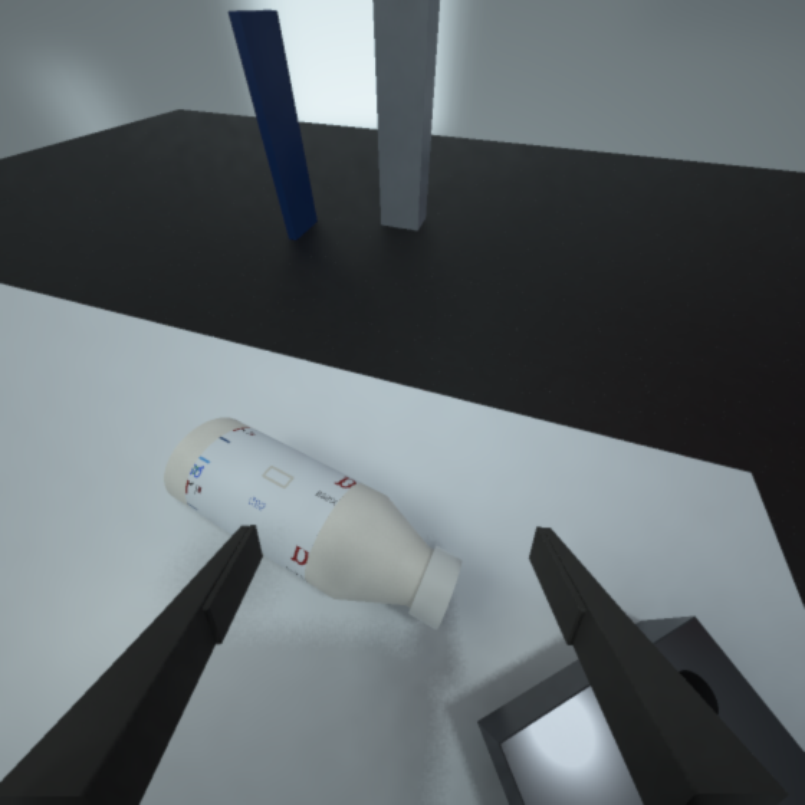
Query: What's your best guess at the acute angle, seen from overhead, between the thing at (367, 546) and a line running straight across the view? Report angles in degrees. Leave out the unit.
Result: 27
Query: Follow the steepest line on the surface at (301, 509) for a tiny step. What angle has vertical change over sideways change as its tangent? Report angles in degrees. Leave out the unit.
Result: 9
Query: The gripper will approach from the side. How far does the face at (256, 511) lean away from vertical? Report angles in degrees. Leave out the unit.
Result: 59
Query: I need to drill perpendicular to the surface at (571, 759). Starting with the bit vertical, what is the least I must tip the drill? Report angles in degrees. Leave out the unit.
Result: 0
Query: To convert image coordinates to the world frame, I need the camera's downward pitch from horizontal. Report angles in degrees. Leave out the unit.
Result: 52
